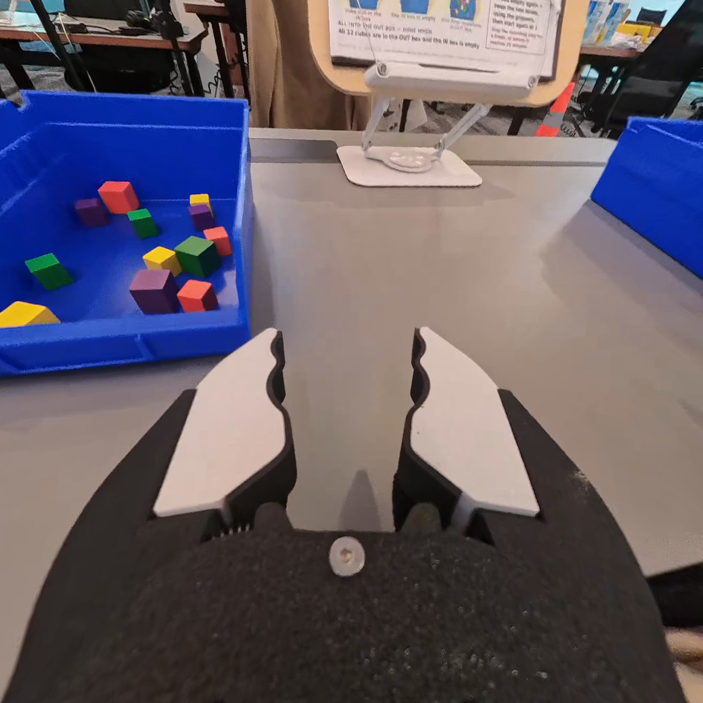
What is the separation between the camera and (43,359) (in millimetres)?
177

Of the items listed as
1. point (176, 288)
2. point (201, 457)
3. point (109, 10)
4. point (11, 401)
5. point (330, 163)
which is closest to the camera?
point (201, 457)

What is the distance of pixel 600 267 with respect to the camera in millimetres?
352

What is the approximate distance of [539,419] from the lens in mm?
216

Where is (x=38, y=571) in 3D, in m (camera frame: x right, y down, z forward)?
(-0.152, 0.106, 0.143)

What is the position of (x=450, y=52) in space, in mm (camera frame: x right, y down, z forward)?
(116, -348, 344)

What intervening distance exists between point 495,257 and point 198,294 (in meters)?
0.32

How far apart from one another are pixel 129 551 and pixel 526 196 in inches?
23.38

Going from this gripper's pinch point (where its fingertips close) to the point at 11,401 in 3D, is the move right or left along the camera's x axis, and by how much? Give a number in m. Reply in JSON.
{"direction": "left", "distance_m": 0.225}

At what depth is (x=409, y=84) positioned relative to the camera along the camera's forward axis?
34.2 centimetres

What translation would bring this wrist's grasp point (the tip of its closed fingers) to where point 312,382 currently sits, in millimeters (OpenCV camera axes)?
(-28, 33, 79)

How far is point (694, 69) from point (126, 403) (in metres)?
3.55

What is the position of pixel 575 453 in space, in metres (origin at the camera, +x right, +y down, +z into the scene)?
(0.152, 0.069, 0.201)

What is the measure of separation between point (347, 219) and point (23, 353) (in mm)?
330

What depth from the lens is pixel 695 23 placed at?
174.8 cm

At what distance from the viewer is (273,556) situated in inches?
1.93

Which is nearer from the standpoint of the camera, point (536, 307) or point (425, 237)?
point (536, 307)

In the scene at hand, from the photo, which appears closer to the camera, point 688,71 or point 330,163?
point 330,163

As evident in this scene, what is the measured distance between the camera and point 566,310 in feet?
0.97

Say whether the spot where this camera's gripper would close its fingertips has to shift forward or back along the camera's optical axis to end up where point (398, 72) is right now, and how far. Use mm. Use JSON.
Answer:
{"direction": "forward", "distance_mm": 185}

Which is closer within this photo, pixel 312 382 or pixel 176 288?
pixel 312 382

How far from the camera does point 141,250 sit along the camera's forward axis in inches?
12.00

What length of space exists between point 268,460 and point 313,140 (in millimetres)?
652

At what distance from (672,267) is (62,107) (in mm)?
703

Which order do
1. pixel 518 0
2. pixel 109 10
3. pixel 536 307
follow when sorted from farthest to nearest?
pixel 109 10 → pixel 518 0 → pixel 536 307

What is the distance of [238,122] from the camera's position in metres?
0.33

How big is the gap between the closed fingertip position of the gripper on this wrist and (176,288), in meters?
0.20
